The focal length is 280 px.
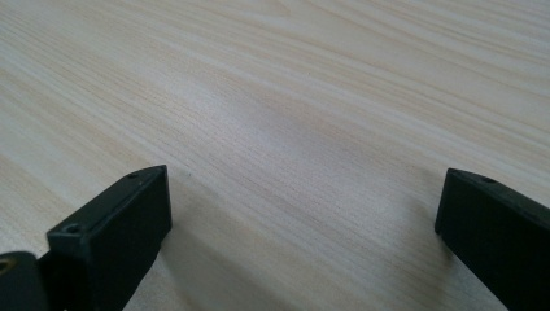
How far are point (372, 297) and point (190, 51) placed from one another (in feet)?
0.425

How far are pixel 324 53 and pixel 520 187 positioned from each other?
0.320 feet

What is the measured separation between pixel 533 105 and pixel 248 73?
0.125 meters

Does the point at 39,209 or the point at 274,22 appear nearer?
the point at 39,209

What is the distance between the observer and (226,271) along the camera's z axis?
9.2 cm

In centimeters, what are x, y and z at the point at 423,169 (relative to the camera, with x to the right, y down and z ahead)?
(5.8, 0.5, 10.9)

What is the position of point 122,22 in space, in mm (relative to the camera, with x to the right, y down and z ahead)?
(-80, -70, 147)

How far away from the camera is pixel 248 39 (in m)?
0.141

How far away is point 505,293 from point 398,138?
2.54 inches

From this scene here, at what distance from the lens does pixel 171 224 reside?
0.322ft

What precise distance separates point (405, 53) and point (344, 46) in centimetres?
3.0

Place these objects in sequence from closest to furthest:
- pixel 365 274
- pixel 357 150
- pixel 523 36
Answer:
pixel 365 274
pixel 357 150
pixel 523 36

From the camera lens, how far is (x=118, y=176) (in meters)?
0.107

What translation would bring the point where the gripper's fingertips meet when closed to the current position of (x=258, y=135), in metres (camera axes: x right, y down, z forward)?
(-0.015, -0.015, 0.003)

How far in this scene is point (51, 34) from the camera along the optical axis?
0.143 metres

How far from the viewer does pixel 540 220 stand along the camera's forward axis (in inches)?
2.22

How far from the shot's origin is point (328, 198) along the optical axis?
0.340 ft

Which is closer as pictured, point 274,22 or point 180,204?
point 180,204

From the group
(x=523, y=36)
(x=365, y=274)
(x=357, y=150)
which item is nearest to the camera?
(x=365, y=274)

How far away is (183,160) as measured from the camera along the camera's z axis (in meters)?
0.111

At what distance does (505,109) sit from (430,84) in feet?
0.105

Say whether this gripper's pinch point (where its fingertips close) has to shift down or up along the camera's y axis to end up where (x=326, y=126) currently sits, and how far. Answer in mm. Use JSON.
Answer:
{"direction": "up", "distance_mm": 19}

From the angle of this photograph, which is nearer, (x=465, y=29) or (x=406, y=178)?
(x=406, y=178)

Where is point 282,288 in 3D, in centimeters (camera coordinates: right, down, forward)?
(0.2, 4.3, 9.0)

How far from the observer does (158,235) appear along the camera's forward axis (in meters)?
0.078

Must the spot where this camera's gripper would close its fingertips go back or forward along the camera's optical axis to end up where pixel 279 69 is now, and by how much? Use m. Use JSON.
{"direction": "forward", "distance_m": 0.020}

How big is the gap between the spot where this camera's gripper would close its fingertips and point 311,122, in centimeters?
2.2
